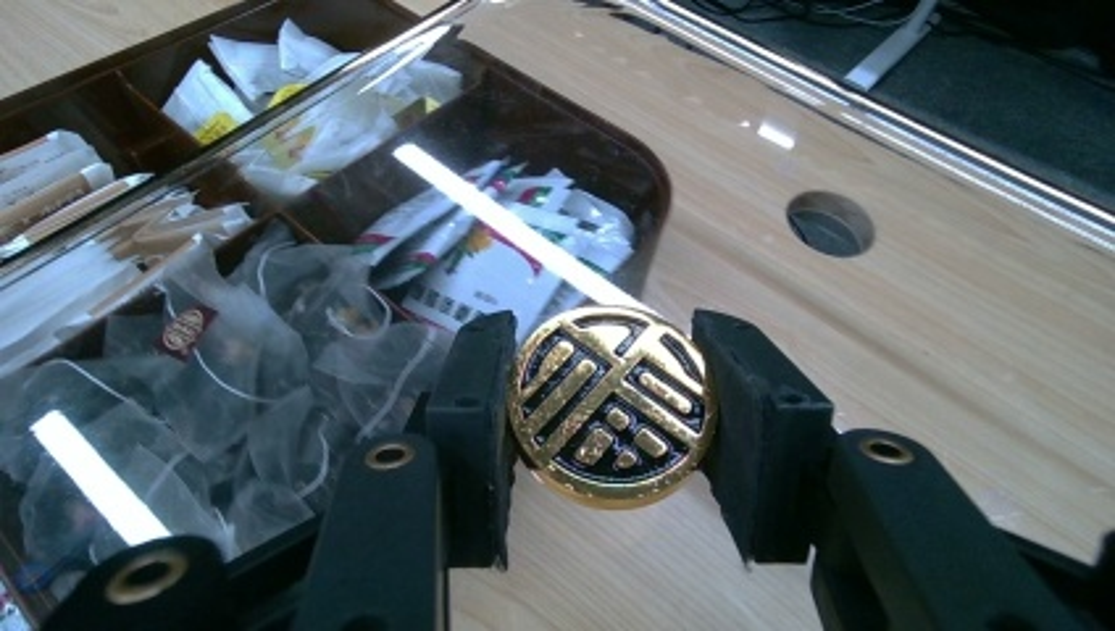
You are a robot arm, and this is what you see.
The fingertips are 14 cm off the table.
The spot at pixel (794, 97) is 0 cm above the table.
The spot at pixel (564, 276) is 5 cm above the table.
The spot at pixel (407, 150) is 4 cm above the table.
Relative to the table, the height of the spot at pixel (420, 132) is 5 cm.
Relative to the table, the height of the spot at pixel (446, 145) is 4 cm.
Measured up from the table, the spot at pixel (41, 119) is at 5 cm.
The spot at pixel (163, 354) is 6 cm above the table.
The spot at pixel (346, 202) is 4 cm above the table.
